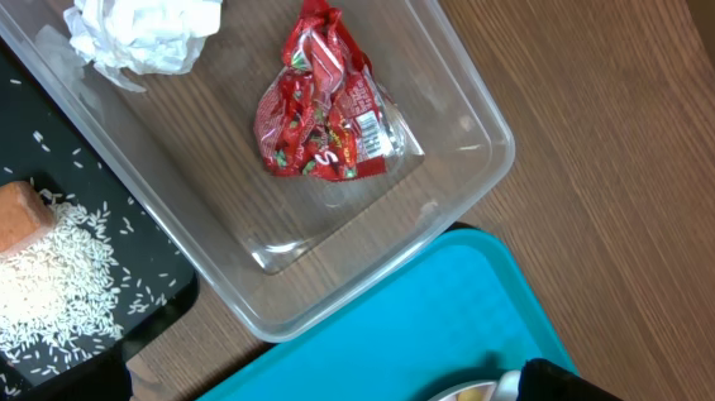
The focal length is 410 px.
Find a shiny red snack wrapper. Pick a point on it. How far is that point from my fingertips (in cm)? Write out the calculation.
Where the fingertips would meet: at (321, 374), depth ≈ 9.5 cm
Shiny red snack wrapper: at (322, 130), depth ≈ 28.8 cm
Ahead = object depth - fingertip depth = 28.8 - 9.5 = 19.3 cm
Right of the fingertips ≈ -0.1 cm
Down from the fingertips ≈ -10.3 cm
Distance = √(ahead² + right² + down²) = √(19.3² + (-0.1)² + (-10.3)²) = 21.9 cm
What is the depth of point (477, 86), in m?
0.224
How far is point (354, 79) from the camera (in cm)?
29.0
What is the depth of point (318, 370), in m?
0.335
